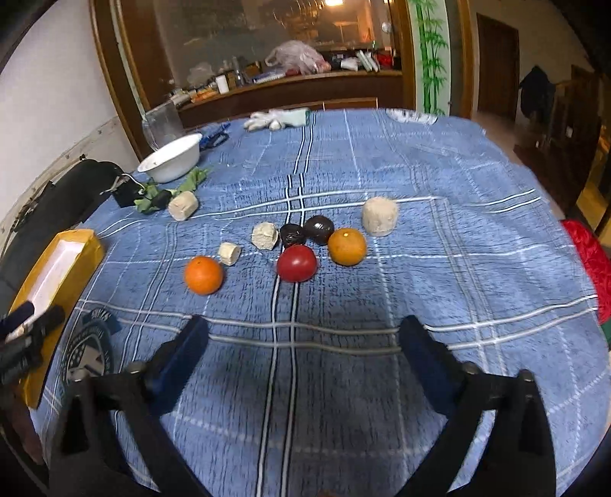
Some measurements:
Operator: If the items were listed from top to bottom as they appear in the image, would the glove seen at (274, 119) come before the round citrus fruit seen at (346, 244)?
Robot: yes
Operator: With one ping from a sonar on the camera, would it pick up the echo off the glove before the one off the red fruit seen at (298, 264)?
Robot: no
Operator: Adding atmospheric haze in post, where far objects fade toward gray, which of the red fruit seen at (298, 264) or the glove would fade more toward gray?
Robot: the glove
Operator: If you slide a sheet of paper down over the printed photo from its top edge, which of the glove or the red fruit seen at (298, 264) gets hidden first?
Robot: the glove
